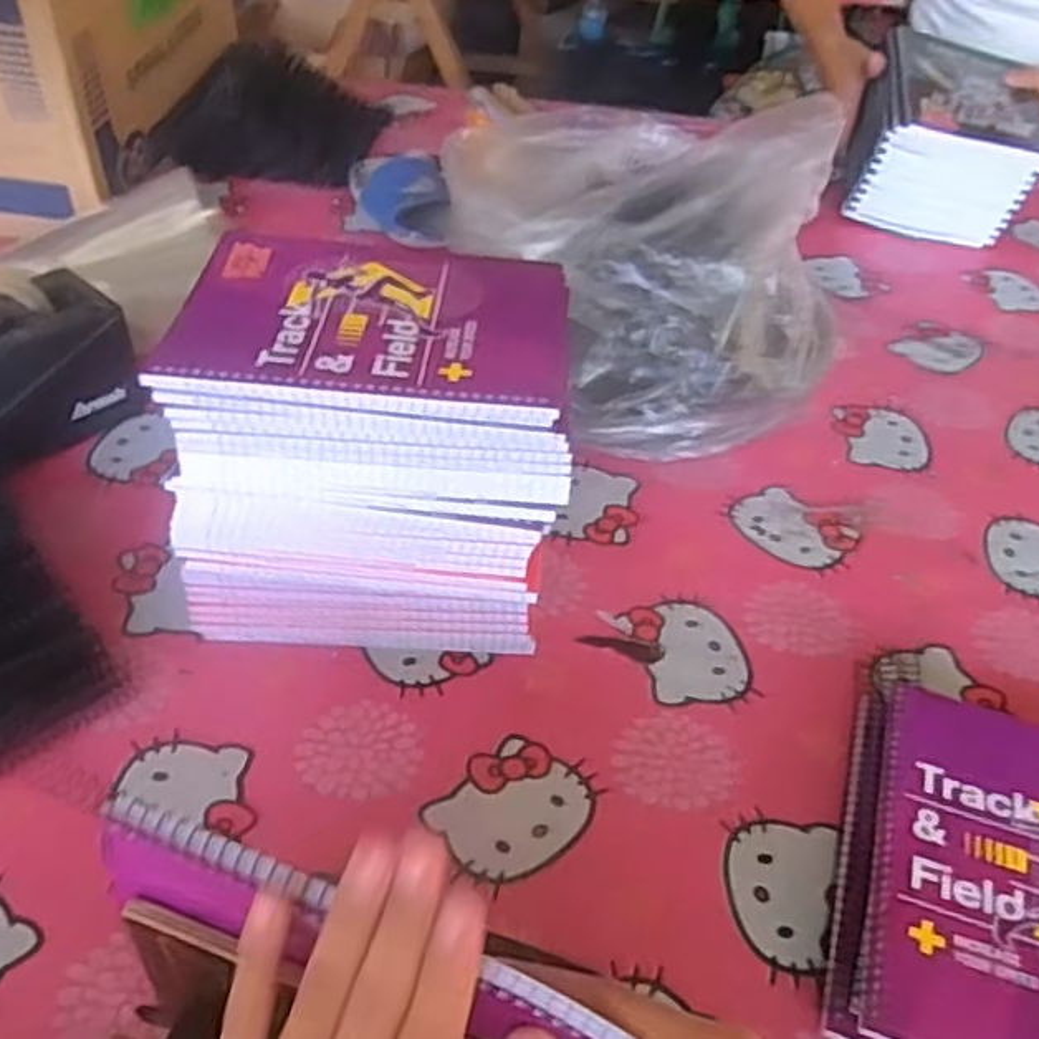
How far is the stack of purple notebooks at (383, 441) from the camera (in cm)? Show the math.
Edges: (140, 376), (565, 376)
True size ≈ 24.9 cm
Size in the image = 565 - 140 = 425 px
Focal length ≈ 980 px
Distance from the camera = focal length * true size / size in the image = 980 * 24.9 / 425 = 57.4 cm
